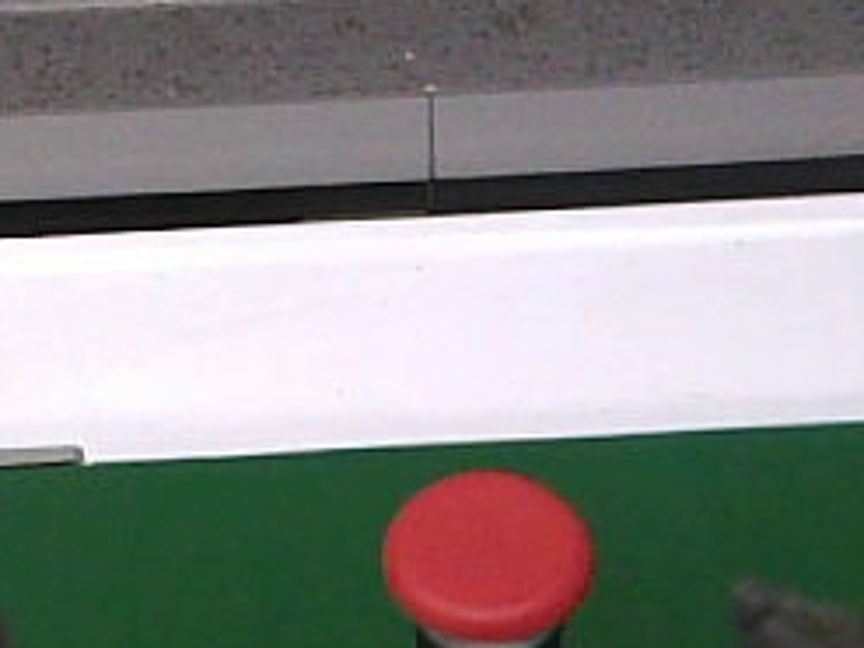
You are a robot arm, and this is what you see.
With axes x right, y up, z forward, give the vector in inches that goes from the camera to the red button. (1.0, -1.7, 13.1)
